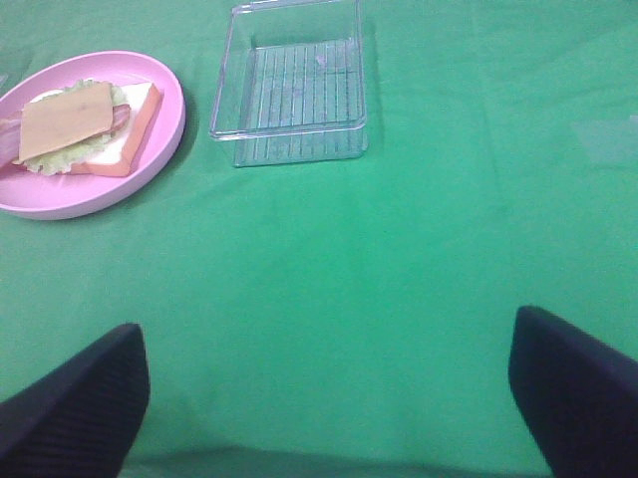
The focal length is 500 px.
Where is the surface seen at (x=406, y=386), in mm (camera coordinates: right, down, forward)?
(56, 107, 321)

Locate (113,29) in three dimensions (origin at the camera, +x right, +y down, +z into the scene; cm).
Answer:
(-24.7, -23.0, 60.5)

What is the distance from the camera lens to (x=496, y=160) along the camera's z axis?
1.360 ft

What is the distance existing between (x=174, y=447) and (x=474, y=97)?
37.6cm

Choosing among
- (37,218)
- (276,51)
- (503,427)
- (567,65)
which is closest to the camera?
(503,427)

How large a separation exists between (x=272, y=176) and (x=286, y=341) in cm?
15.2

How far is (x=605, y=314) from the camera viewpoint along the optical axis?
33.0 centimetres

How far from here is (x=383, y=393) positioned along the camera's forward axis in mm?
321

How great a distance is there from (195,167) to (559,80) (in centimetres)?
34.1

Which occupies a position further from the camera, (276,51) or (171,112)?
(276,51)

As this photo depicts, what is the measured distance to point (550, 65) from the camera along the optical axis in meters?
0.471

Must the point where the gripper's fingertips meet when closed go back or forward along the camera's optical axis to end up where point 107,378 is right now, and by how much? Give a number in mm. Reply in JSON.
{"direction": "back", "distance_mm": 21}

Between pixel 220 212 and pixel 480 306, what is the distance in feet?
0.719

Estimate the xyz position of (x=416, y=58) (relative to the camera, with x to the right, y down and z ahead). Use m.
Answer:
(0.098, -0.163, 0.502)

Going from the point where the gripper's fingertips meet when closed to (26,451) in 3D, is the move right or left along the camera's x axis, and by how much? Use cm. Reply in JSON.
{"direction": "left", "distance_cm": 4.3}

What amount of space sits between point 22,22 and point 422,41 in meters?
0.507

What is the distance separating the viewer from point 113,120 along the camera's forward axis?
0.451 metres

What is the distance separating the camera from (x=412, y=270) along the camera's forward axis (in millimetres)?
367

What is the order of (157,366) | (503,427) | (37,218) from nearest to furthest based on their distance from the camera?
(503,427) < (157,366) < (37,218)

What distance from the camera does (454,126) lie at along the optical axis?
1.451 ft

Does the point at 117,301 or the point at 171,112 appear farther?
the point at 171,112

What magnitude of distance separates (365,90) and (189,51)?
8.38 inches

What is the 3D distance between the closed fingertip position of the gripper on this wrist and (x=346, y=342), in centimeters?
22.9

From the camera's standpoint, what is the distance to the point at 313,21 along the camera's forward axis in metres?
0.548

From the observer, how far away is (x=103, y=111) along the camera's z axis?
46.4cm

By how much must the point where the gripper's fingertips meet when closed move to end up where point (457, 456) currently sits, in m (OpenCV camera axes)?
(0.081, 0.108, 0.175)
